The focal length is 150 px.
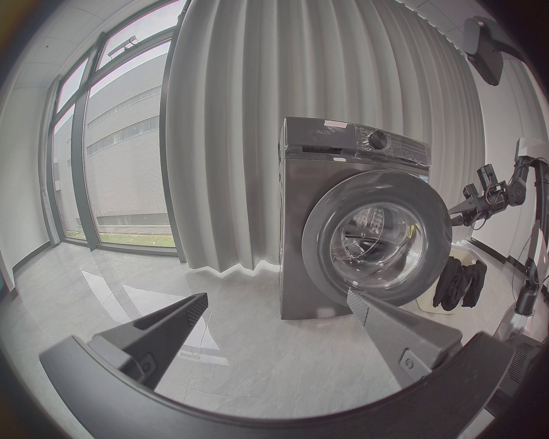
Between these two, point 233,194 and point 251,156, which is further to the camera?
point 233,194

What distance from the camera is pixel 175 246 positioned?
3.381 ft

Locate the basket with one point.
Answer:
(428, 302)

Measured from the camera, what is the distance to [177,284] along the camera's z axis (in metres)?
0.855

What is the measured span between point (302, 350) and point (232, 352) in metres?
0.296

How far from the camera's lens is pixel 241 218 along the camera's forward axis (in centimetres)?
89.3

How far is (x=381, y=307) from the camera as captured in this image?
2.44 inches

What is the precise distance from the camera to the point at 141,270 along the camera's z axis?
36.59 inches

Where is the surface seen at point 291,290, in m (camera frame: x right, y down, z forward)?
(0.071, 0.291, 0.567)

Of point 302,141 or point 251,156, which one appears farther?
point 251,156

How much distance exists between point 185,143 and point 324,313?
1.192 meters

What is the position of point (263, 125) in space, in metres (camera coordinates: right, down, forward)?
(-0.057, -0.524, 0.744)

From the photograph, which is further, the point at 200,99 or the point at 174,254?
the point at 174,254

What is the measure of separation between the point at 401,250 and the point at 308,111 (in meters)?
0.860

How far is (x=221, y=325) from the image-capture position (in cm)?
60.9

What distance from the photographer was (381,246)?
53.0 cm

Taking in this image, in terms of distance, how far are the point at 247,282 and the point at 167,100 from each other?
48.70 inches

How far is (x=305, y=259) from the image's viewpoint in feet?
1.567
